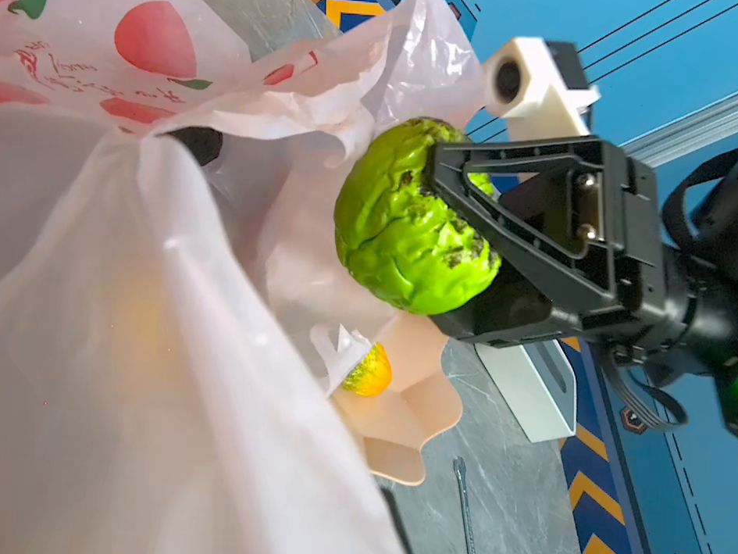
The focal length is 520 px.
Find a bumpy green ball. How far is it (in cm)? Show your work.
Position in the image: (400, 238)
Opposite edges: (384, 132), (435, 314)
Size in pixels = sqrt((435 - 384)^2 + (314 - 132)^2) = 189 px
True size ≈ 7.0 cm
Depth = focal length * true size / size in pixels = 520 * 7.0 / 189 = 19.3 cm
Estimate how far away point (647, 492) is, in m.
0.78
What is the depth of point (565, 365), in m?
0.79
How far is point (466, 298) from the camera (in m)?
0.21
